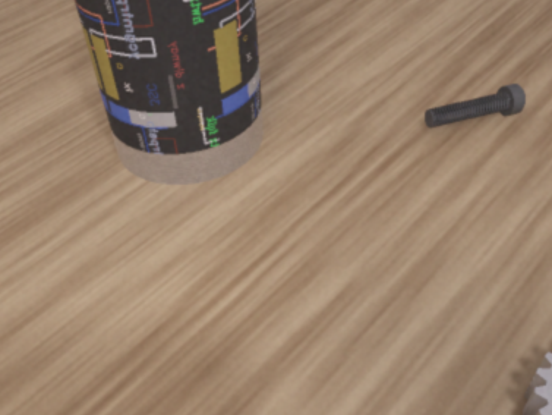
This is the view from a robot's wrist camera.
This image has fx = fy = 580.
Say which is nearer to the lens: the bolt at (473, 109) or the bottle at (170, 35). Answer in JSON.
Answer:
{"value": "bottle"}
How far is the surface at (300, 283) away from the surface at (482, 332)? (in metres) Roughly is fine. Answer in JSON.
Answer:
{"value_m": 0.06}
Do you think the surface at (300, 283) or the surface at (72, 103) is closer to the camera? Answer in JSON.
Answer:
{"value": "surface at (300, 283)"}
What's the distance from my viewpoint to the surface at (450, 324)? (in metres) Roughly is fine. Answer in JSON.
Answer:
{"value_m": 0.18}
